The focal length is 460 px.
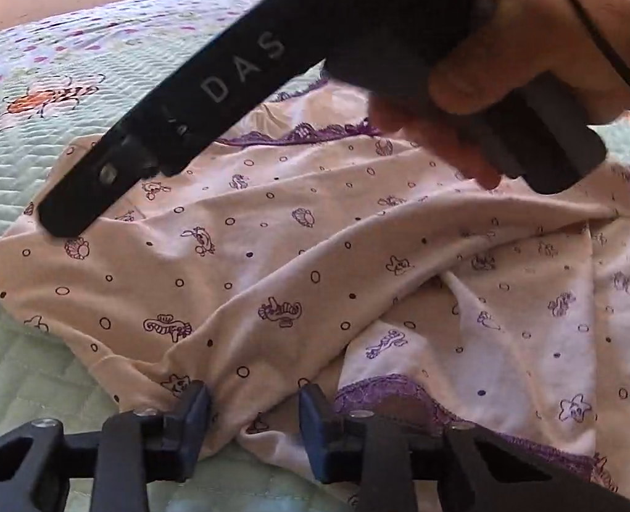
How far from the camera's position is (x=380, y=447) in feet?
0.28

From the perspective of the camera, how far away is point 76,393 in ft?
0.48

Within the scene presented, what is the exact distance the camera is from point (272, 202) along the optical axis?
0.749ft

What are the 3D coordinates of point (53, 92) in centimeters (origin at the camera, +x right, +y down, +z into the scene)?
(-28.9, -19.2, 43.9)

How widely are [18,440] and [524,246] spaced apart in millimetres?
236

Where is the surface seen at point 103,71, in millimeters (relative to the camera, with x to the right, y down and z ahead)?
(-253, -233, 496)

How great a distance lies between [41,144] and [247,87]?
0.29 metres

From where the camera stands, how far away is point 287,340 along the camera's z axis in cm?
15.9

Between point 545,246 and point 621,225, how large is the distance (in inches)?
3.34

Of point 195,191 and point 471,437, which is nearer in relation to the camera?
point 471,437

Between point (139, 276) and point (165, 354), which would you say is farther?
point (139, 276)

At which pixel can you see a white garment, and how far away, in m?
(311,280), 0.177 m

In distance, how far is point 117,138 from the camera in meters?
0.11

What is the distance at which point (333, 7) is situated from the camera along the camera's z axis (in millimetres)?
102

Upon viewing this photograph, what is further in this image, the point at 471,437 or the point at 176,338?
the point at 176,338

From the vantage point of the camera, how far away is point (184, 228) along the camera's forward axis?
21.0 cm

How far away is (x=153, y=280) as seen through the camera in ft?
0.60

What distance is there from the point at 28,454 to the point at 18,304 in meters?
0.13
